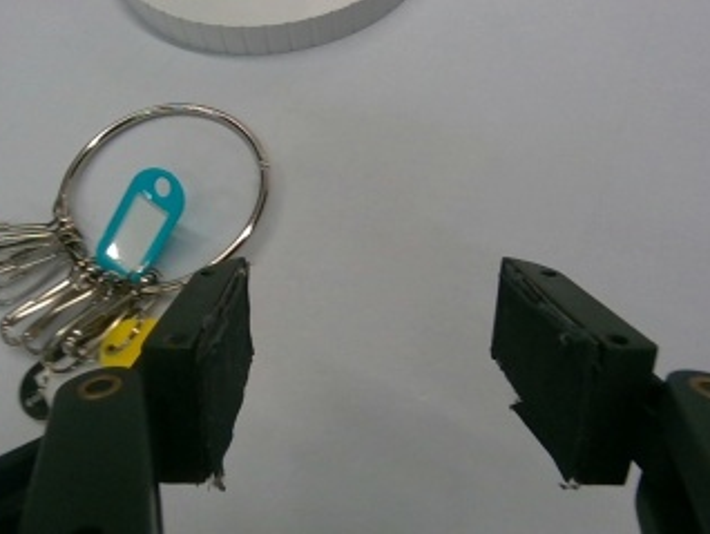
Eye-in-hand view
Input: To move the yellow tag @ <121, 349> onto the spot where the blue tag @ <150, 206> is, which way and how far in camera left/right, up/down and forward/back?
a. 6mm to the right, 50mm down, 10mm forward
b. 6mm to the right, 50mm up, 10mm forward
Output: b.
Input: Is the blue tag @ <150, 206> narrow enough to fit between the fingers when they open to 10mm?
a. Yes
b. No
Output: b.
